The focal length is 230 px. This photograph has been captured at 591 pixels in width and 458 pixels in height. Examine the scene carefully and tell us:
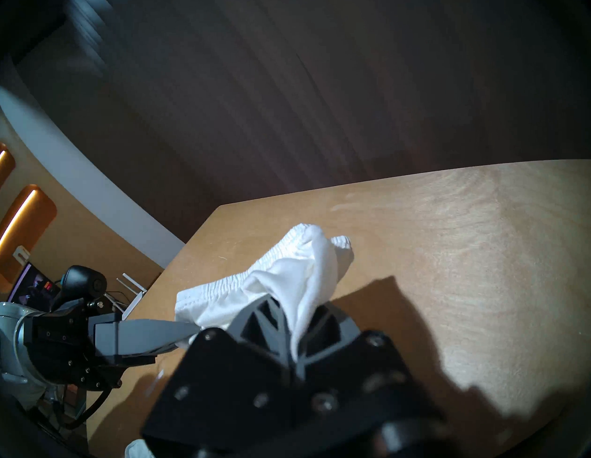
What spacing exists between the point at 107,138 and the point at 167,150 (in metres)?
0.505

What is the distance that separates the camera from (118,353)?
0.141 metres

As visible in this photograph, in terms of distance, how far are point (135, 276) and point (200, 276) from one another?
4.284ft

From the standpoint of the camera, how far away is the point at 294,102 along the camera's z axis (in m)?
0.897

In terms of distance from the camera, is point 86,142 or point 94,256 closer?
point 94,256

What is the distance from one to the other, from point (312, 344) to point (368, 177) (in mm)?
1020

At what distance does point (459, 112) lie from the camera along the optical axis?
612 mm

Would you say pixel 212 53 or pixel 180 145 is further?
pixel 180 145

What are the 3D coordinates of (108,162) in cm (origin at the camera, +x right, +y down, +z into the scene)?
(-154.0, -54.5, 164.7)

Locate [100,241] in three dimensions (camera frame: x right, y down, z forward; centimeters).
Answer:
(-120.1, 7.9, 124.3)

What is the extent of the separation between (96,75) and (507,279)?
2621 mm

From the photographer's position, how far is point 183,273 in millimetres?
476

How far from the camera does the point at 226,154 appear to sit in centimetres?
148.1

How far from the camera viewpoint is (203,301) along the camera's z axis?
157 mm

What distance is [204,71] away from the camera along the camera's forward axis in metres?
0.995

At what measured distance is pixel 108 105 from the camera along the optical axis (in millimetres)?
1584

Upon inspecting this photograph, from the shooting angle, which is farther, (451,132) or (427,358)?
(451,132)

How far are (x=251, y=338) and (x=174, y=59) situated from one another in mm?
1446

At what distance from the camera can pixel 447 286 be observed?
0.474ft

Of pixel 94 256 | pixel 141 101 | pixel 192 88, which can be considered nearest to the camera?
pixel 192 88

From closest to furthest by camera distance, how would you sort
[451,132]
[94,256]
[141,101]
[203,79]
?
1. [451,132]
2. [203,79]
3. [94,256]
4. [141,101]

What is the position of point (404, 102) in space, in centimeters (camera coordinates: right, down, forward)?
(35.3, -40.8, 68.3)

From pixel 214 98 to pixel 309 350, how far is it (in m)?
1.337
